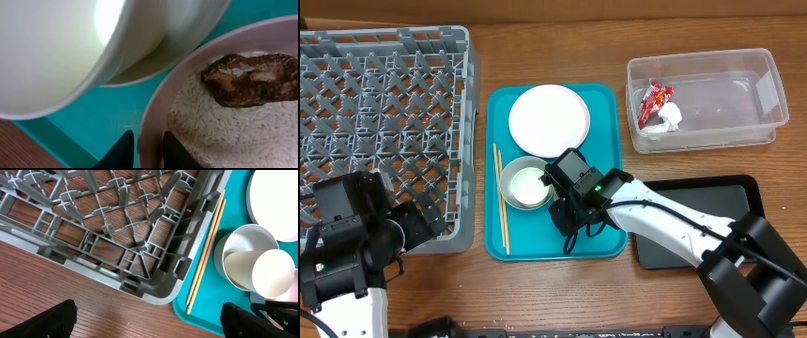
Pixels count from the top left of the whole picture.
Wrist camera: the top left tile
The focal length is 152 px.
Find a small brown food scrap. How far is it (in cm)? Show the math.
Location: (251, 80)
Opposite edges: (249, 57), (249, 106)
Span in pixels = 106 - 57 = 49 px
Real span: about 3.0 cm
Depth = focal length * real span / span in pixels = 152 * 3.0 / 49 = 9.3 cm
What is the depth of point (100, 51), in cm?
11.0
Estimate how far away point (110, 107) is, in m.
0.13
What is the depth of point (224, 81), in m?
0.09
